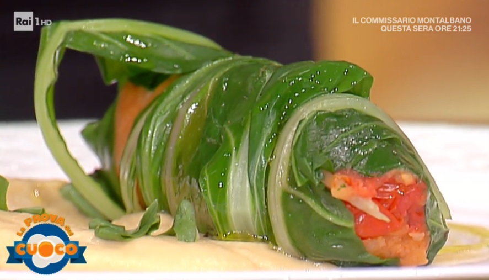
Between the rolled vegetable bundle and point (203, 61), the one more in the foreground is the rolled vegetable bundle.
The distance between the lens and point (198, 46) is 0.28 m.
In this image, point (431, 98) is behind point (154, 164) by roughly 0.05 m.
